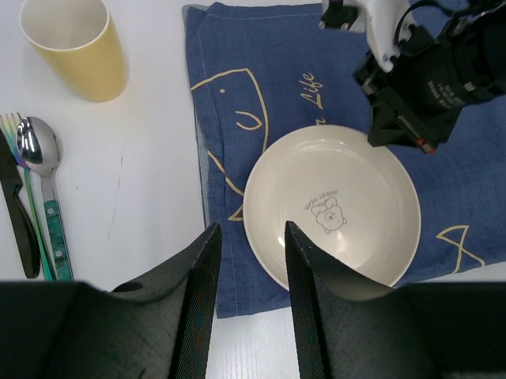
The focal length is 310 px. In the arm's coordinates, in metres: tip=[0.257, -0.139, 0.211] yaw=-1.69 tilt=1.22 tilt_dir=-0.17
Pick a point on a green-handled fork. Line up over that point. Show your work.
Green-handled fork: at (14, 127)
Going straight down, the gripper lands at: (231, 267)
Gap right in the image ≈ -0.251 m
Gap up in the image ≈ 0.155 m
Image right, in the arm's axes = (cos(yaw), sin(yaw)) = (cos(-1.69), sin(-1.69)) = (-0.119, -0.993)
Image up, in the arm's axes = (-sin(yaw), cos(yaw)) = (0.993, -0.119)
Move = gap right × image right + gap up × image up = -0.251 × (-0.119, -0.993) + 0.155 × (0.993, -0.119) = (0.184, 0.231) m
New position = tip + move = (0.257, -0.139) + (0.184, 0.231) = (0.441, 0.092) m
Distance to move = √(0.184² + 0.231²) = 0.295 m
Lined up to begin with (within 0.02 m)? 0.295 ≥ 0.02, so no
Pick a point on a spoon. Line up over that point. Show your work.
Spoon: at (39, 151)
Going straight down, the gripper lands at: (231, 267)
Gap right in the image ≈ -0.208 m
Gap up in the image ≈ 0.118 m
Image right, in the arm's axes = (cos(yaw), sin(yaw)) = (cos(-1.69), sin(-1.69)) = (-0.119, -0.993)
Image up, in the arm's axes = (-sin(yaw), cos(yaw)) = (0.993, -0.119)
Move = gap right × image right + gap up × image up = -0.208 × (-0.119, -0.993) + 0.118 × (0.993, -0.119) = (0.142, 0.193) m
New position = tip + move = (0.257, -0.139) + (0.142, 0.193) = (0.399, 0.054) m
Distance to move = √(0.142² + 0.193²) = 0.240 m
Lined up to begin with (within 0.02 m)? 0.240 ≥ 0.02, so no
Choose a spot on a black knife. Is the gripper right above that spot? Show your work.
Black knife: at (20, 214)
Going straight down, the gripper lands at: (231, 267)
Gap right in the image ≈ -0.222 m
Gap up in the image ≈ 0.053 m
Image right, in the arm's axes = (cos(yaw), sin(yaw)) = (cos(-1.69), sin(-1.69)) = (-0.119, -0.993)
Image up, in the arm's axes = (-sin(yaw), cos(yaw)) = (0.993, -0.119)
Move = gap right × image right + gap up × image up = -0.222 × (-0.119, -0.993) + 0.053 × (0.993, -0.119) = (0.079, 0.214) m
New position = tip + move = (0.257, -0.139) + (0.079, 0.214) = (0.336, 0.075) m
Distance to move = √(0.079² + 0.214²) = 0.228 m
Lined up (within 0.02 m)? 0.228 ≥ 0.02, so no
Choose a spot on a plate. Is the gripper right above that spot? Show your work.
Plate: at (332, 208)
Going straight down, the gripper lands at: (231, 267)
Gap right in the image ≈ 0.116 m
Gap up in the image ≈ 0.067 m
Image right, in the arm's axes = (cos(yaw), sin(yaw)) = (cos(-1.69), sin(-1.69)) = (-0.119, -0.993)
Image up, in the arm's axes = (-sin(yaw), cos(yaw)) = (0.993, -0.119)
Move = gap right × image right + gap up × image up = 0.116 × (-0.119, -0.993) + 0.067 × (0.993, -0.119) = (0.053, -0.123) m
New position = tip + move = (0.257, -0.139) + (0.053, -0.123) = (0.310, -0.262) m
Distance to move = √(0.053² + (-0.123)²) = 0.134 m
Lined up (within 0.02 m)? 0.134 ≥ 0.02, so no
